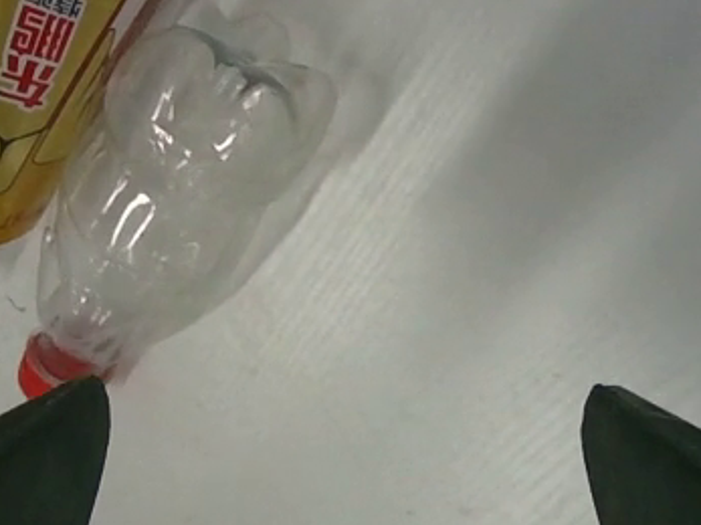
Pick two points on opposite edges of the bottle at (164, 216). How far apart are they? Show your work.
Actual size ~ 6.1 cm
Opposite edges: (75, 161), (236, 262)
Size in pixels = sqrt((236 - 75)**2 + (262 - 161)**2) = 190 px
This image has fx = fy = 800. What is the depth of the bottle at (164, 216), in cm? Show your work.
Depth = focal length * actual size / size in pixels = 800 * 6.1 / 190 = 25.7 cm
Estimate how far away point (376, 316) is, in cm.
26.8
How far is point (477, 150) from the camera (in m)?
0.243
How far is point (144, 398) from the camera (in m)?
0.304
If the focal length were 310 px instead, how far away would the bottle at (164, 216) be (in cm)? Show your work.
Depth = focal length * actual size / size in pixels = 310 * 6.1 / 190 = 10.0 cm
